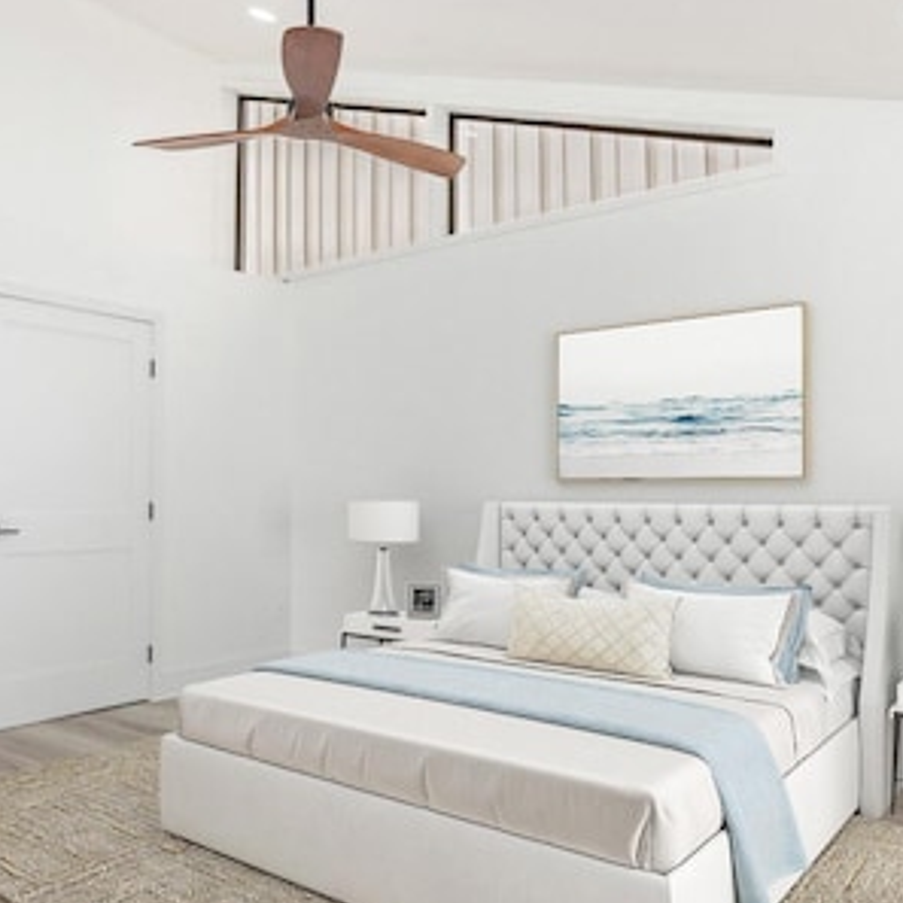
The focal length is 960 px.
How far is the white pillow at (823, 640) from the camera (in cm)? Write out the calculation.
Edges: (821, 610), (821, 677)
Physical span ≈ 24.4 cm
Apparent span = 677 - 610 = 67 px
Distance from the camera = focal length · physical span / apparent span = 960 · 24.4 / 67 = 349.6 cm
